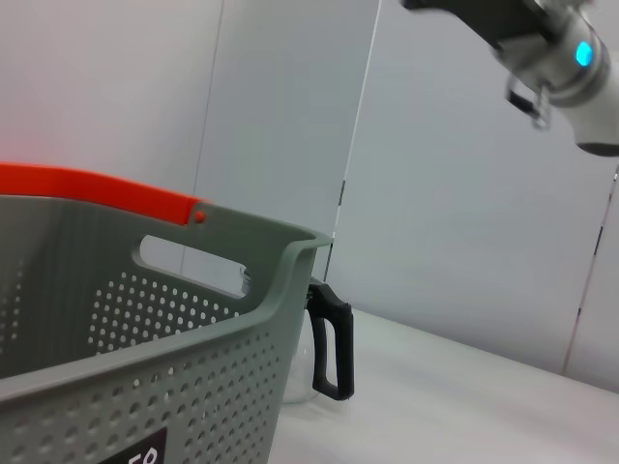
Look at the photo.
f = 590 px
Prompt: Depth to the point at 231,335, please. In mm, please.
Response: 282 mm

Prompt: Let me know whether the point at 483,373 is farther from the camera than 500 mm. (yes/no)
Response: yes

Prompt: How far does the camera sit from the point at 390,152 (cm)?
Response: 94.0 cm

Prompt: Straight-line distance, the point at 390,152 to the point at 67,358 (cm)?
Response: 60.9 cm

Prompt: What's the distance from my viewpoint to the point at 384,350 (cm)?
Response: 79.0 cm

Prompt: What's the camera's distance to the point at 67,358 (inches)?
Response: 19.1 in

